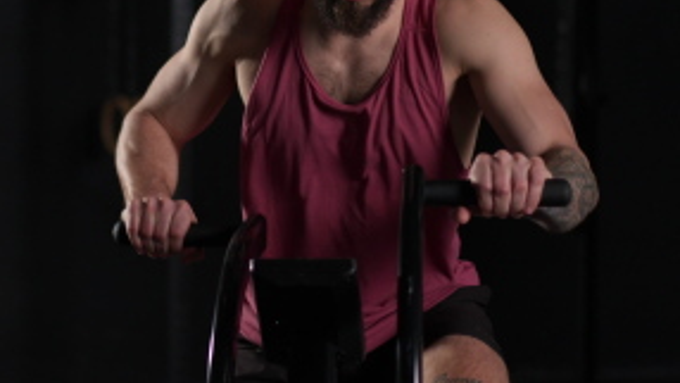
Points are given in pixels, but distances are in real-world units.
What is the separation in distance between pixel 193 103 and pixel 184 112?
0.02 m

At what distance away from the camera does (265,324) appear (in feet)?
7.35

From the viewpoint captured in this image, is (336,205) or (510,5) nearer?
(336,205)

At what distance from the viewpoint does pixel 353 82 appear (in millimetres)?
2768

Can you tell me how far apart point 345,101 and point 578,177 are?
1.37ft

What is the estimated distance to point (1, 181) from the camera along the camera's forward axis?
5.71m

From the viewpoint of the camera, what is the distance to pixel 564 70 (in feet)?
17.0

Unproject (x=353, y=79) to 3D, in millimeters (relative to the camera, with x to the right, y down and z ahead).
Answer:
(21, -178, 2770)

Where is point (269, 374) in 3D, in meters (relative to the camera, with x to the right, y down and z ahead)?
(-0.11, 0.28, 2.67)

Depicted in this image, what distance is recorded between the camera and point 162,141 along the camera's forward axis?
9.27ft

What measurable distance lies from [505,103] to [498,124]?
0.05 m

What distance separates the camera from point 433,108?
107 inches

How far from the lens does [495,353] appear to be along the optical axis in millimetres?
2635

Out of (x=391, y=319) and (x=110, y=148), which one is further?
(x=110, y=148)

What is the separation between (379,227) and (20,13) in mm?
3218

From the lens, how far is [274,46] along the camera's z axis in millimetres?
2782

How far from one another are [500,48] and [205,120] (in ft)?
1.72

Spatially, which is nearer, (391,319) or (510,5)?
(391,319)

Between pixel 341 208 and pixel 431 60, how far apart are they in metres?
0.27

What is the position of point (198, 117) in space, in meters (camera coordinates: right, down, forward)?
(-0.24, -0.12, 2.90)

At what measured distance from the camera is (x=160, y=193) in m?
2.67
